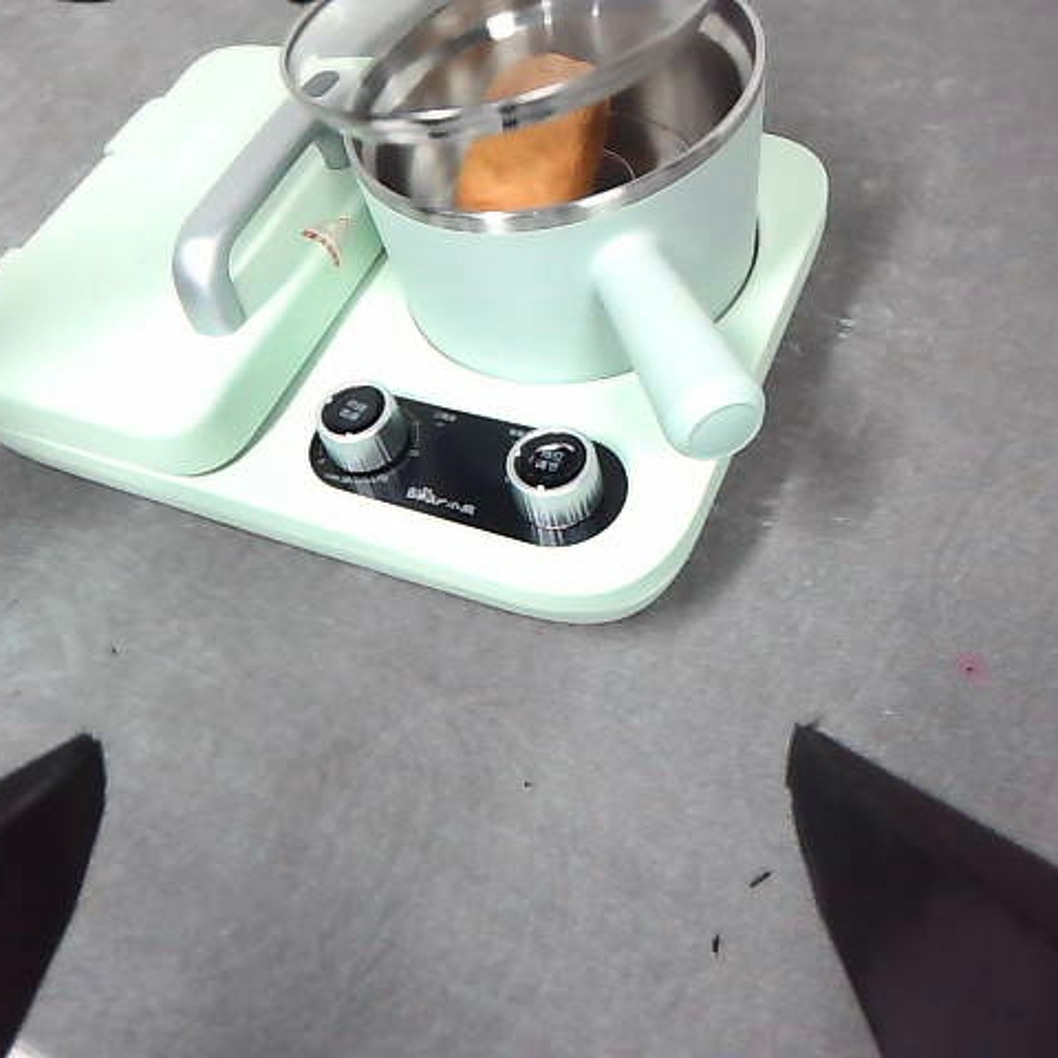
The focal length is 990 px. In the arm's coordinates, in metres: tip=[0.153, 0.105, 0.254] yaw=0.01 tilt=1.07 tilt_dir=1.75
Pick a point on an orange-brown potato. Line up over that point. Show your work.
Orange-brown potato: at (530, 137)
Going straight down, the gripper lands: below the picture
Error right in the picture ≈ 0.006 m
Error up in the picture ≈ 0.283 m
Picture right, in the arm's axes = (cos(yaw), sin(yaw)) = (cos(0.01), sin(0.01)) = (1.000, 0.010)
Picture up, in the arm's axes = (-sin(yaw), cos(yaw)) = (-0.010, 1.000)
Move = error right · picture right + error up · picture up = 0.006 · (1.000, 0.010) + 0.283 · (-0.010, 1.000) = (0.003, 0.283) m
Target = tip + move = (0.153, 0.105) + (0.003, 0.283) = (0.156, 0.388) m
Length of the move = √(0.003² + 0.283²) = 0.283 m
Lined up before the move (within 0.02 m)? 0.283 ≥ 0.02, so no
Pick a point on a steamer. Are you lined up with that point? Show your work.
Steamer: at (571, 252)
Going straight down, the gripper lands: below the picture
Error right in the picture ≈ 0.014 m
Error up in the picture ≈ 0.234 m
Picture right, in the arm's axes = (cos(yaw), sin(yaw)) = (cos(0.01), sin(0.01)) = (1.000, 0.010)
Picture up, in the arm's axes = (-sin(yaw), cos(yaw)) = (-0.010, 1.000)
Move = error right · picture right + error up · picture up = 0.014 · (1.000, 0.010) + 0.234 · (-0.010, 1.000) = (0.012, 0.234) m
Target = tip + move = (0.153, 0.105) + (0.012, 0.234) = (0.165, 0.339) m
Length of the move = √(0.012² + 0.234²) = 0.234 m
Lined up (within 0.02 m)? 0.234 ≥ 0.02, so no
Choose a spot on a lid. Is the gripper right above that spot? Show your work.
Lid: at (486, 51)
Going straight down, the gripper lands: below the picture
Error right in the picture ≈ -0.007 m
Error up in the picture ≈ 0.330 m
Picture right, in the arm's axes = (cos(yaw), sin(yaw)) = (cos(0.01), sin(0.01)) = (1.000, 0.010)
Picture up, in the arm's axes = (-sin(yaw), cos(yaw)) = (-0.010, 1.000)
Move = error right · picture right + error up · picture up = -0.007 · (1.000, 0.010) + 0.330 · (-0.010, 1.000) = (-0.010, 0.330) m
Target = tip + move = (0.153, 0.105) + (-0.010, 0.330) = (0.143, 0.435) m
Length of the move = √((-0.010)² + 0.330²) = 0.330 m
Lined up (within 0.02 m)? 0.330 ≥ 0.02, so no
